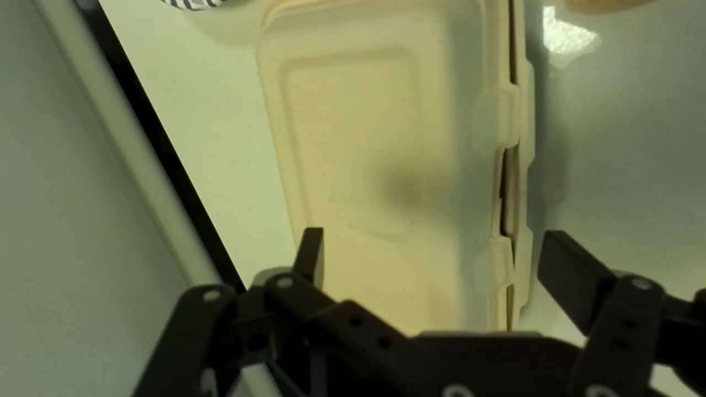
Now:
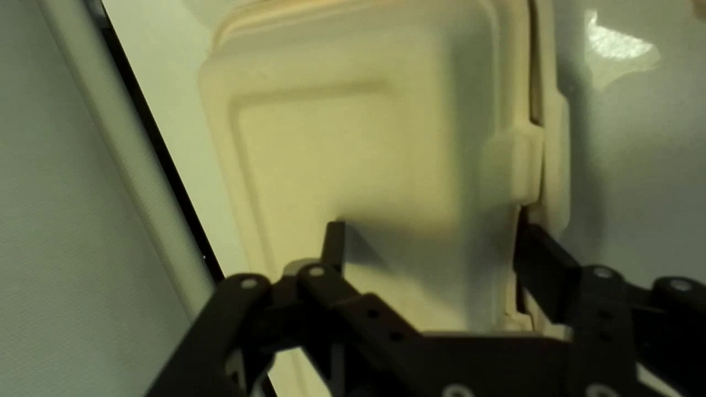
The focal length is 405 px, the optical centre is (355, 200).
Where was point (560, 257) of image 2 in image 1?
on the gripper
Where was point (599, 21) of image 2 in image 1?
[555, 15]
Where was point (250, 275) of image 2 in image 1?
on the gripper
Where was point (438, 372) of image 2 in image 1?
on the gripper
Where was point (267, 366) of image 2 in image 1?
on the gripper
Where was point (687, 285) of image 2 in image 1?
on the gripper
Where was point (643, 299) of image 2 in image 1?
on the gripper
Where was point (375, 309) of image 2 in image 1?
on the gripper
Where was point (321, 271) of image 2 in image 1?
on the gripper
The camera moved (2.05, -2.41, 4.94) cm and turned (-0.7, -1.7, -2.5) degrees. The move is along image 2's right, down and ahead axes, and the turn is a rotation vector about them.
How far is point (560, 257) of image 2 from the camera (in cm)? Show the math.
In image 1: it moves with the camera, so can't triangulate
Depth: about 13.2 cm
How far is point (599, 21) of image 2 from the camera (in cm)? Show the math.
In image 1: (555, 15)
Lens distortion: small
Without the rotation = (555, 15) rotated by (0.7, 1.7, 2.5) degrees = (580, 15)
Parallax in x = 580 - 599 = -19 px
Pixels from centre = 580 - 355 = 225 px
Depth = (focal length * move right - pixels from centre * move ahead) / parallax = (405 * 2.05 - 225 * 4.94) / (-19) = (830.25 - 1111.5) / (-19) = -281.25 / (-19) = 14.8 cm
